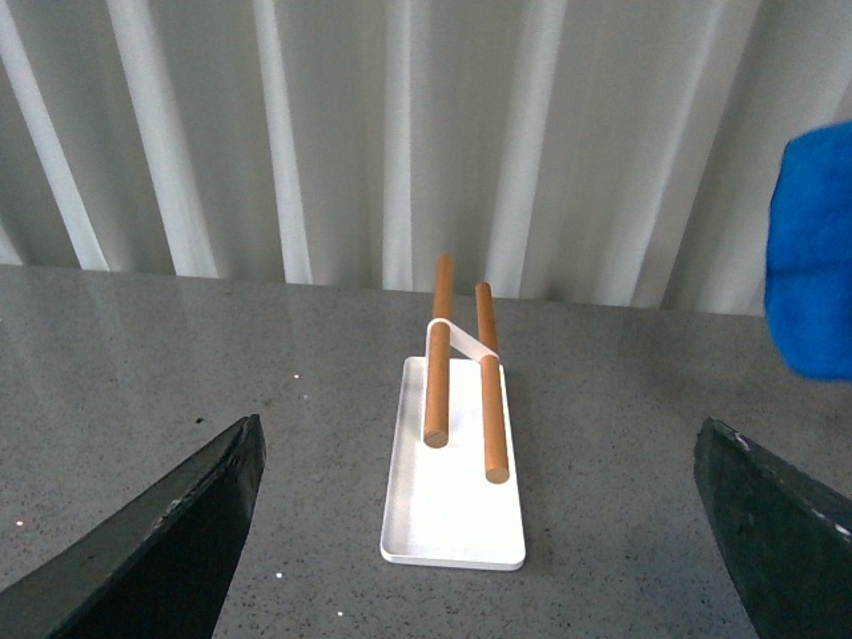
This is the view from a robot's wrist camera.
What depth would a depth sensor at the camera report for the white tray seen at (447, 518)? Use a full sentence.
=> The white tray seen at (447, 518) appears at a camera distance of 42 cm.
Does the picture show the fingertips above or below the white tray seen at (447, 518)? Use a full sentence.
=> The fingertips appear above the white tray seen at (447, 518) in the picture.
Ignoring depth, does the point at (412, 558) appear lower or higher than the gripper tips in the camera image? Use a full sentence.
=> In the camera image, the point at (412, 558) appears lower than the gripper tips.
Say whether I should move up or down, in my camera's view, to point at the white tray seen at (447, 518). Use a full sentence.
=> Per the wrist feed, pointing the jaws at the white tray seen at (447, 518) needs a move down.
